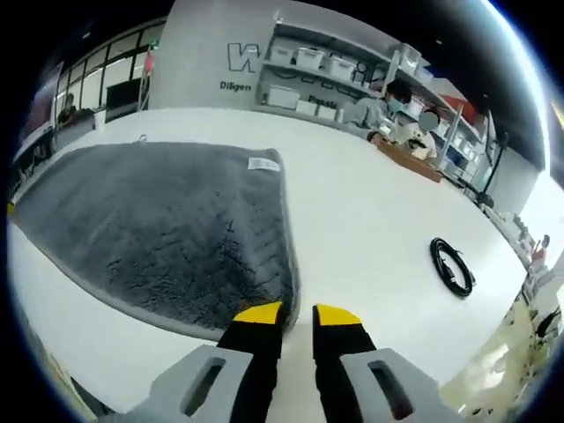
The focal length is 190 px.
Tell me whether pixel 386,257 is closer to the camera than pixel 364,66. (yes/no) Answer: Yes.
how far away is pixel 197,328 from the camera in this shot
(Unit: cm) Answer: 9.9 cm.
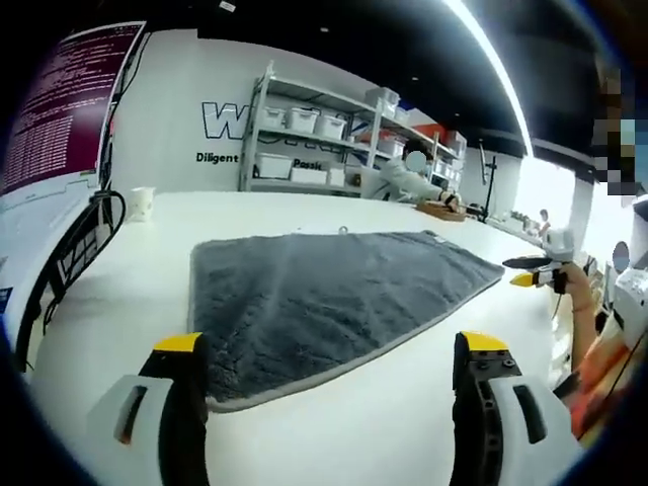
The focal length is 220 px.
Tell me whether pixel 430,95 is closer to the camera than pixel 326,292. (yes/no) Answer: No.
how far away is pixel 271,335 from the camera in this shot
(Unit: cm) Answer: 18.6 cm.
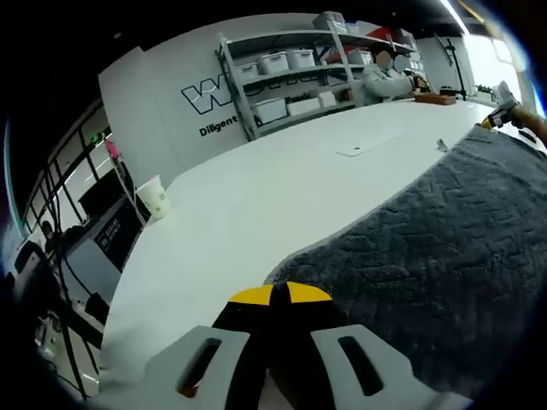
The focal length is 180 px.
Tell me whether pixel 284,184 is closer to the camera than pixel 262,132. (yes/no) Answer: Yes.
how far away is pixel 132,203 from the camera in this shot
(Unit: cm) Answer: 176.1 cm.
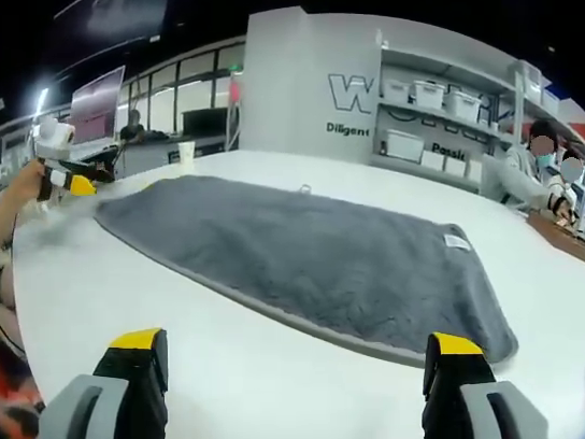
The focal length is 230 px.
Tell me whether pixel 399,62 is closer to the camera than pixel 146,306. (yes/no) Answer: No.
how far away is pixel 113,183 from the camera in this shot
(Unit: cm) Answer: 57.6 cm.
